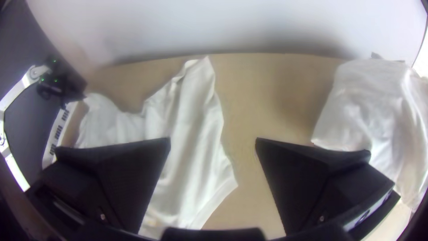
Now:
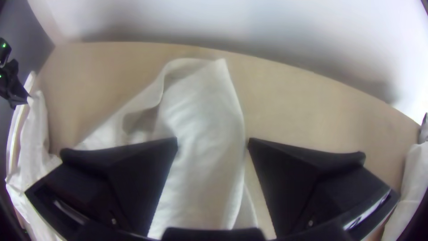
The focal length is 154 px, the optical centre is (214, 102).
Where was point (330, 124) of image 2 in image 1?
[256, 71]
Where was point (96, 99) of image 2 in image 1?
[152, 86]
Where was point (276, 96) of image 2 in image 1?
[229, 66]
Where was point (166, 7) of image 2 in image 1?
[179, 39]
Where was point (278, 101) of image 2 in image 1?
[230, 68]
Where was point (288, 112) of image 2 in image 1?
[234, 70]
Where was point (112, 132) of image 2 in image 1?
[165, 92]
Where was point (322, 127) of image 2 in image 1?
[251, 72]
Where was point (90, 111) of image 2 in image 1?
[149, 91]
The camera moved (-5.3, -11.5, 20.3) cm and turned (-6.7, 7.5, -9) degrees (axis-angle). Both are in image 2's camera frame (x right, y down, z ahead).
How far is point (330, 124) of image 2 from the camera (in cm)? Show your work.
In image 1: (256, 71)
Lens distortion: too large to triangulate
Depth by eye ~ 11.7 cm
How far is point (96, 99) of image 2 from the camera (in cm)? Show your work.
In image 1: (152, 86)
Lens distortion: too large to triangulate
Depth by eye ~ 15.8 cm
